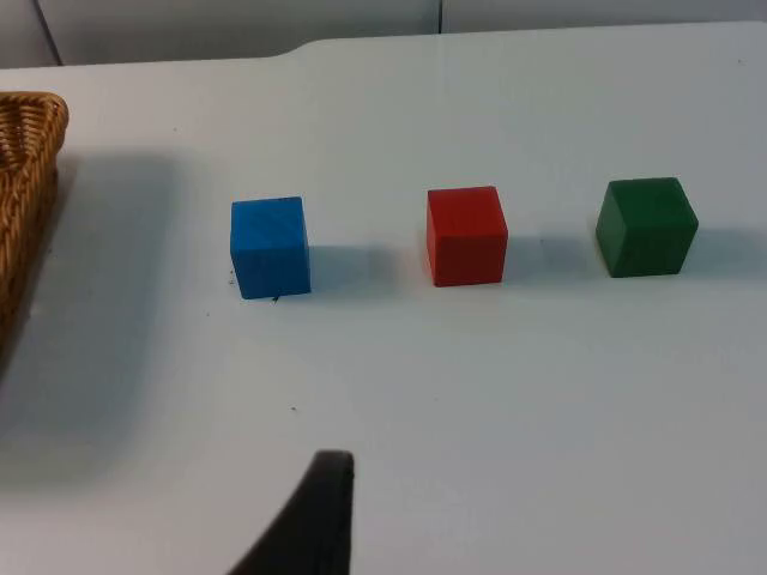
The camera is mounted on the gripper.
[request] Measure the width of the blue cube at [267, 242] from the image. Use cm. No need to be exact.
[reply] 5
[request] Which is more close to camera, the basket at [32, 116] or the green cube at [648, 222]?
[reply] green cube
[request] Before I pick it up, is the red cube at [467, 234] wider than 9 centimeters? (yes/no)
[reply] no
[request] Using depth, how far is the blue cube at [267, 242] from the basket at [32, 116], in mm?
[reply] 237
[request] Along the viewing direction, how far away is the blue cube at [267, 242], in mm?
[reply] 474
